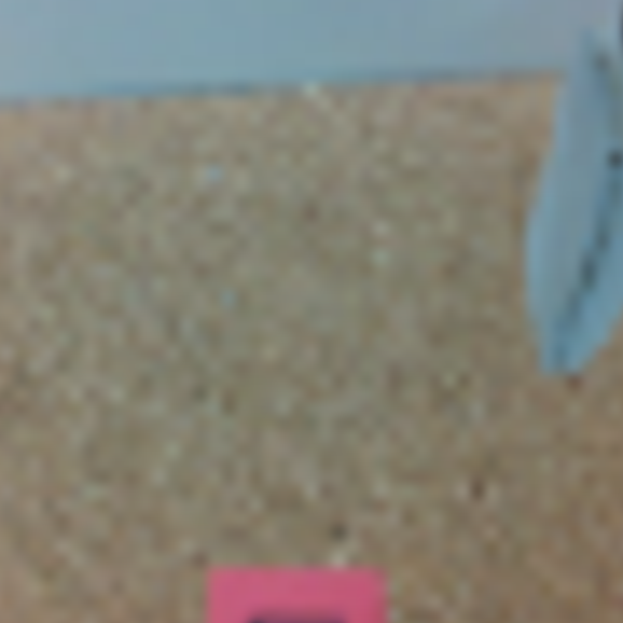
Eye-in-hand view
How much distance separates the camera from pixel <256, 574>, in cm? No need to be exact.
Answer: 29
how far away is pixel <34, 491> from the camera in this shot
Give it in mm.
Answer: 352
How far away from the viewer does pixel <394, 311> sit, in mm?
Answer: 384
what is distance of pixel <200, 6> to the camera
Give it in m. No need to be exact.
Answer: 0.43
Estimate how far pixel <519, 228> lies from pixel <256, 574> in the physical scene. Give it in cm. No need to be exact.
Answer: 15
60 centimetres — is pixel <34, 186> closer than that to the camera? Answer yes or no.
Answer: yes
